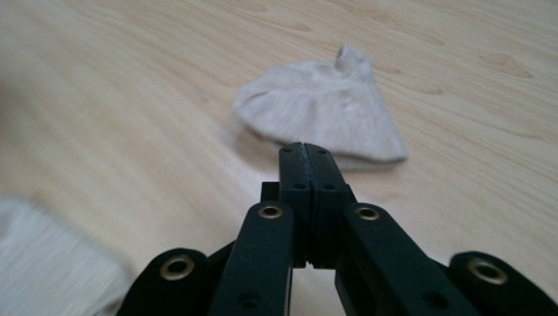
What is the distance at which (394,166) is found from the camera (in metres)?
0.17

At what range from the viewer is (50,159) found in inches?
6.51

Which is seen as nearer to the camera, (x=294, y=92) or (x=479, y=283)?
(x=479, y=283)

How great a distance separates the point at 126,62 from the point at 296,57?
12.9 centimetres

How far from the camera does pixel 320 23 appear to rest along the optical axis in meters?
0.25

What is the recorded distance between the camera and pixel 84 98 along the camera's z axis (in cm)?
19.4

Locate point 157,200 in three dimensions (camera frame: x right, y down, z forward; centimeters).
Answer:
(-6.4, 2.3, 15.2)

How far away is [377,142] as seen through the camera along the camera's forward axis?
0.16 metres

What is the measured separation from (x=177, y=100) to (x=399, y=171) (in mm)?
149

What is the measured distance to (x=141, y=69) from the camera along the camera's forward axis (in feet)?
0.69

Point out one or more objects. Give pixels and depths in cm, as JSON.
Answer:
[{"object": "bunched sock", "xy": [323, 115], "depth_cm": 16.1}]

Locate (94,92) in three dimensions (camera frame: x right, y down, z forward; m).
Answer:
(-0.128, -0.045, 0.197)

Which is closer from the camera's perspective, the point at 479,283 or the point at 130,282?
the point at 479,283

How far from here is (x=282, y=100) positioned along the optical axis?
0.528 ft

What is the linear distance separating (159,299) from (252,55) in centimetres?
20.2

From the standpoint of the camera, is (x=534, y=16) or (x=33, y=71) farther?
(x=534, y=16)

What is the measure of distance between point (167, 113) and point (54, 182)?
0.07 metres

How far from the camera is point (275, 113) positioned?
15.6 cm
